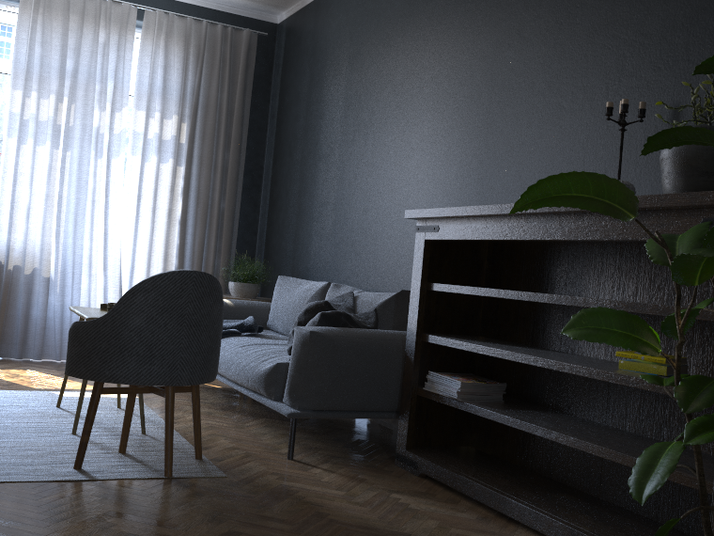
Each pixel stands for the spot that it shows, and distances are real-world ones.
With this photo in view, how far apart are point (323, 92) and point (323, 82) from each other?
0.08 metres

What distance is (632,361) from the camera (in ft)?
9.14

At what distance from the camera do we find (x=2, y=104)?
21.2 feet

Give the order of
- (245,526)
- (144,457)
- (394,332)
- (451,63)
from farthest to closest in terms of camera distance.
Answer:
(451,63) → (394,332) → (144,457) → (245,526)

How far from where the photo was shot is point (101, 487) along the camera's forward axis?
304 cm

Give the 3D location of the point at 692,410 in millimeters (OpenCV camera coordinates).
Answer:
(664, 281, 1642)

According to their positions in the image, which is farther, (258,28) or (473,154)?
(258,28)

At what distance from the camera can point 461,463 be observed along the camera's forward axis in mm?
3573

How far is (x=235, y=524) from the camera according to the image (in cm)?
275

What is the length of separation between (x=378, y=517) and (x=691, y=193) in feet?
5.03

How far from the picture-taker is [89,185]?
6368 millimetres

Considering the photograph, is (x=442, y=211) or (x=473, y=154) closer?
(x=442, y=211)

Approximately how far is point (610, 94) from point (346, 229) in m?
2.49

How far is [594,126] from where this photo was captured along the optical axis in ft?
11.3

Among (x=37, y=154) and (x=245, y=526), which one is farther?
(x=37, y=154)

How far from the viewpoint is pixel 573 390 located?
11.0 feet

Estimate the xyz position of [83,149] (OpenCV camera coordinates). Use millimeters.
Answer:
(-2073, -900, 6319)

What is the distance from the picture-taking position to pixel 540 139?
3.74 meters

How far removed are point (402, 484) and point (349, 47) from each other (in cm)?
334

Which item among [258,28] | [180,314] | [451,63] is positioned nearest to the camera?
[180,314]

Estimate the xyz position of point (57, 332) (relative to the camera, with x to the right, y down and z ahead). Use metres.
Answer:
(-2.24, 0.48, 6.26)

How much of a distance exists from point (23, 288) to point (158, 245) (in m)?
1.03

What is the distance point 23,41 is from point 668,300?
5.12 metres
